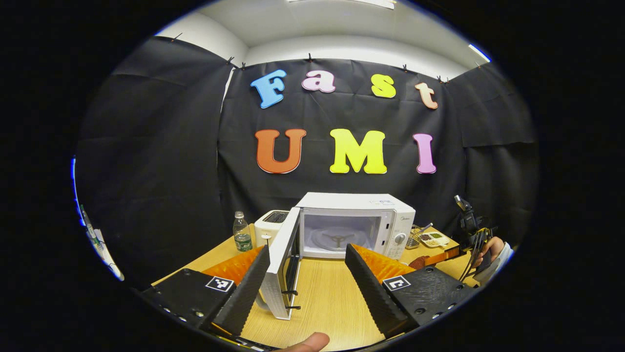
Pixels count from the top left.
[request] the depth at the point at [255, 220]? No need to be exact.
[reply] About 89 centimetres
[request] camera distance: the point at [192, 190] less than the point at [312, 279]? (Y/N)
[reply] N
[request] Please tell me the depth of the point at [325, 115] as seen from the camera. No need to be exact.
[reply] About 86 centimetres
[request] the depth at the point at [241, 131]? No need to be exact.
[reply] About 85 centimetres
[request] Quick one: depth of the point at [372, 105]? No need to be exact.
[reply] About 82 centimetres
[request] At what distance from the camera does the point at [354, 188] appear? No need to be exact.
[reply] About 86 centimetres
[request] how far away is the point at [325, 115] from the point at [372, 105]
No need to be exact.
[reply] About 31 centimetres
